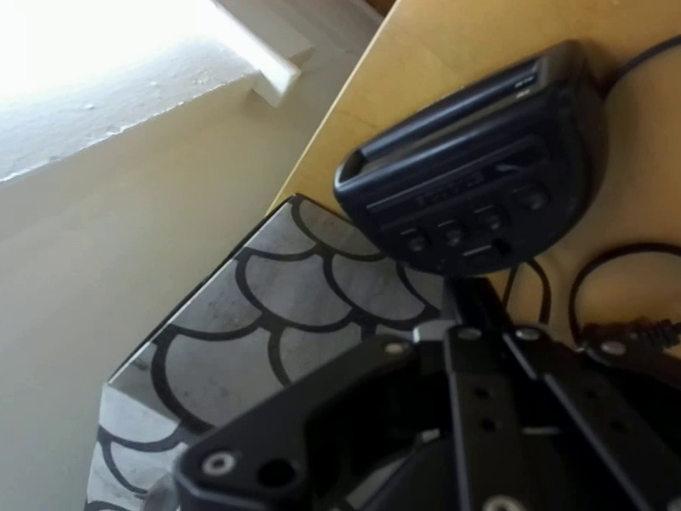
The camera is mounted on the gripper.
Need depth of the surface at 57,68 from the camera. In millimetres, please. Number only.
375
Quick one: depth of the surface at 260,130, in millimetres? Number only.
567
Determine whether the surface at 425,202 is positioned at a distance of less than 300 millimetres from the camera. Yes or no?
yes
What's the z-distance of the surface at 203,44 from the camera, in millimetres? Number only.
502
